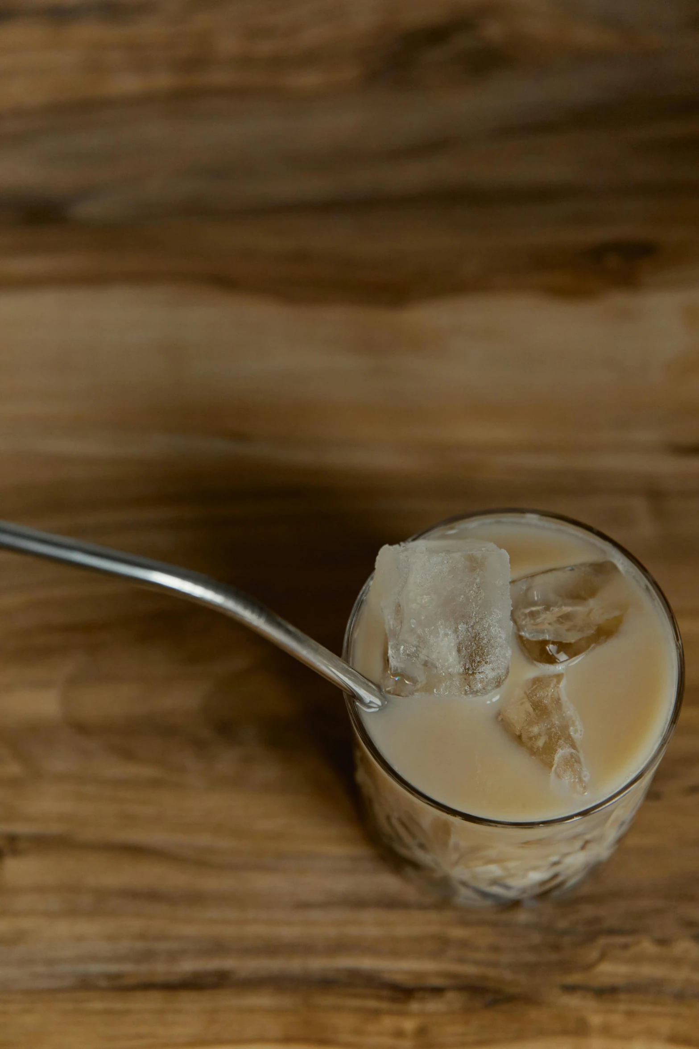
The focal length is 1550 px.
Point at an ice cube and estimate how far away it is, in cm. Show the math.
Position in the image: (444, 616)
Endpoints: (437, 539), (452, 694)
Apparent size = √((452 − 437)² + (694 − 539)²) = 156 px
True size ≈ 3.8 cm
Distance = focal length × true size ÷ apparent size = 1550 × 3.8 ÷ 156 = 37.8 cm
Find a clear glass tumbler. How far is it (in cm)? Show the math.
Position in the image: (481, 840)
Endpoints: (409, 875), (679, 642)
Apparent size = √((679 − 409)² + (875 − 642)²) = 357 px
True size ≈ 9.1 cm
Distance = focal length × true size ÷ apparent size = 1550 × 9.1 ÷ 357 = 39.5 cm
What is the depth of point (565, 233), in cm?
51.8
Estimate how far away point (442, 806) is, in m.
0.366
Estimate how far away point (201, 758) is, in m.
0.444
